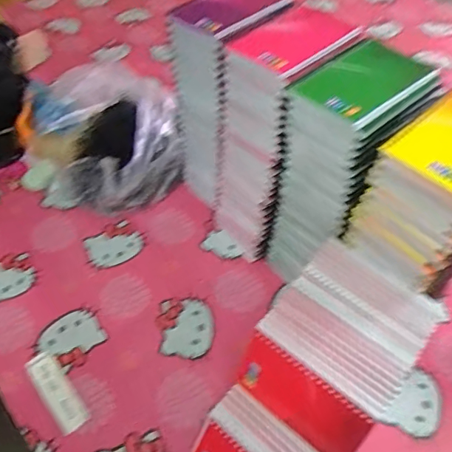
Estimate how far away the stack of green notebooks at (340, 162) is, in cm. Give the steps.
Edges: (414, 59), (270, 265)
Physical size ≈ 29.6 cm
Size in the image = √((414 − 270)² + (265 − 59)²) = 251 px
Focal length ≈ 480 px
Depth = focal length × physical size ÷ size in the image = 480 × 29.6 ÷ 251 = 56.6 cm
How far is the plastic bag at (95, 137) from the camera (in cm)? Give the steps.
Edges: (26, 147), (183, 147)
Physical size ≈ 25.3 cm
Size in the image = 183 − 26 = 157 px
Depth = focal length × physical size ÷ size in the image = 480 × 25.3 ÷ 157 = 77.4 cm
